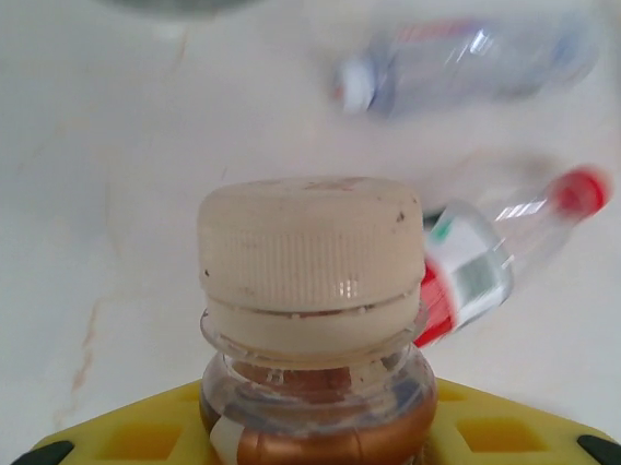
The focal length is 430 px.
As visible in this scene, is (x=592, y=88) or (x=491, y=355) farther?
(x=592, y=88)

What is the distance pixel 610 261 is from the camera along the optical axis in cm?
30.6

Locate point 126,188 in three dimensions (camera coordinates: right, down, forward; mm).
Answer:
(-113, -27, 264)

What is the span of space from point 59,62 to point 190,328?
19.2 cm

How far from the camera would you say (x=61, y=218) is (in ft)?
0.833

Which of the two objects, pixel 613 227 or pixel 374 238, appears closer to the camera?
pixel 374 238

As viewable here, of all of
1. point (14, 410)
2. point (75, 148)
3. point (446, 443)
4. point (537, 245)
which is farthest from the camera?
point (537, 245)

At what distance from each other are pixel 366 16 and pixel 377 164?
122 millimetres

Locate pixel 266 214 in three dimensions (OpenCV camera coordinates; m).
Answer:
(-0.007, -0.003, 0.065)

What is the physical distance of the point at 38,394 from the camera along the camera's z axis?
23.0 cm

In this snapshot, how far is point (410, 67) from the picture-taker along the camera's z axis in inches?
10.41

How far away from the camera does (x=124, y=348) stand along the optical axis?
242mm

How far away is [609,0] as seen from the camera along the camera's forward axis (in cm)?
37.2

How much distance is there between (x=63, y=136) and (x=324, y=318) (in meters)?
0.264

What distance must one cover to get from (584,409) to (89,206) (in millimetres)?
338

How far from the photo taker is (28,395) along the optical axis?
229mm

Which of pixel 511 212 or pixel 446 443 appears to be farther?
pixel 511 212

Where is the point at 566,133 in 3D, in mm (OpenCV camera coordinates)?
(199, -77, 329)

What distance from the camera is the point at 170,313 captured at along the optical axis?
25.0cm

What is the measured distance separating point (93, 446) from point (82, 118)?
0.846ft

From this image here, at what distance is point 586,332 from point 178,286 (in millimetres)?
271

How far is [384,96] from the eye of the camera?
268 mm

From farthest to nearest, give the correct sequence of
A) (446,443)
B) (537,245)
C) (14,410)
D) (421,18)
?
(421,18), (537,245), (14,410), (446,443)
